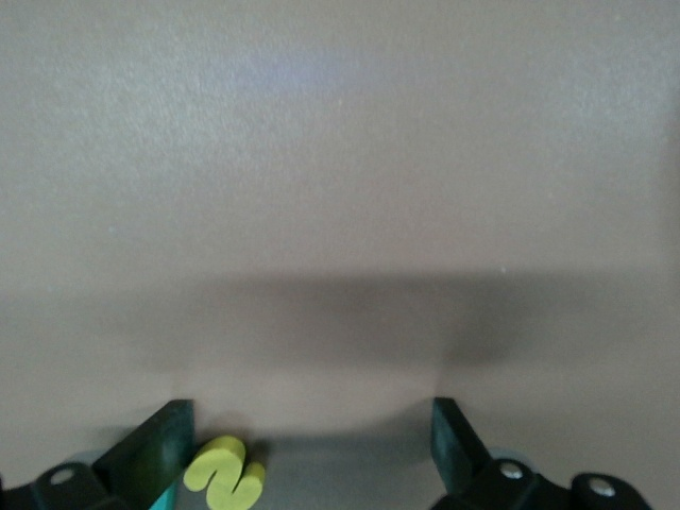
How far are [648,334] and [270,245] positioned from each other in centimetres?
13.3

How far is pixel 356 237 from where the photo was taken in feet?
0.441

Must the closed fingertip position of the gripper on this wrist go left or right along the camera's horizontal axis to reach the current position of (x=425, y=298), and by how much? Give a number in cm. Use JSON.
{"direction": "right", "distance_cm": 3.8}

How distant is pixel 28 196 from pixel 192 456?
102mm

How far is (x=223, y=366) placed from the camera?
13.8cm

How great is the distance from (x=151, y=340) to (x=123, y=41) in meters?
0.095

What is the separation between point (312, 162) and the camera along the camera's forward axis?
0.430ft

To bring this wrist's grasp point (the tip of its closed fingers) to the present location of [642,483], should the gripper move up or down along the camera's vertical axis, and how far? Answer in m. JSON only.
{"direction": "down", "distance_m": 0.022}

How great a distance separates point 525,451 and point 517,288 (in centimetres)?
5.9

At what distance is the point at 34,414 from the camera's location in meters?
0.138

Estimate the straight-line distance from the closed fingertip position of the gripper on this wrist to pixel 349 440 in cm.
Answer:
2.6

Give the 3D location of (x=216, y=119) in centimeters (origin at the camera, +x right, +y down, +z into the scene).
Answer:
(-4.0, -4.3, 12.9)

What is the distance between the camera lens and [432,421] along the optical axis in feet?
0.471

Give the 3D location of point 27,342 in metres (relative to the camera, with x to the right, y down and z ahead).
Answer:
(-0.104, 0.028, 0.135)

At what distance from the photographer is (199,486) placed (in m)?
0.131

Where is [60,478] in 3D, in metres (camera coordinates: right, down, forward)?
(-0.069, 0.054, 0.100)

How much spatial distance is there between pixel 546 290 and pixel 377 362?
0.062 meters

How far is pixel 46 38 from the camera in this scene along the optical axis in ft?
0.409

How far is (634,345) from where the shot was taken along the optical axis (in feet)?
0.464

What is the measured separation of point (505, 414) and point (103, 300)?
142 millimetres

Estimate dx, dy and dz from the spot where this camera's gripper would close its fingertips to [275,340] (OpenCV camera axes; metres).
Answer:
(-0.012, -0.032, -0.027)

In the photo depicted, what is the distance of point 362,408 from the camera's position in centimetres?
14.1
